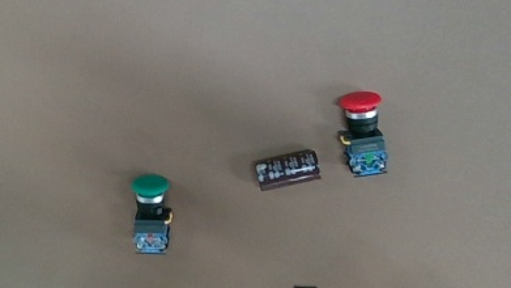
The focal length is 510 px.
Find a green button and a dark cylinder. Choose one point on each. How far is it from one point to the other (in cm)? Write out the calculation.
Green button: pixel (150, 215), depth ~ 52.5 cm
Dark cylinder: pixel (288, 170), depth ~ 50.3 cm
Gap in the image plane ~ 14.6 cm
Depth gap = 52.5 - 50.3 = 2.2 cm
Distance = sqrt(gap in the image plane**2 + depth gap**2) = sqrt(14.6**2 + 2.2**2) = 14.8 cm
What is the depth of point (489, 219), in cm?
52.1
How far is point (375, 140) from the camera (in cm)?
48.4
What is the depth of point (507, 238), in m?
0.52
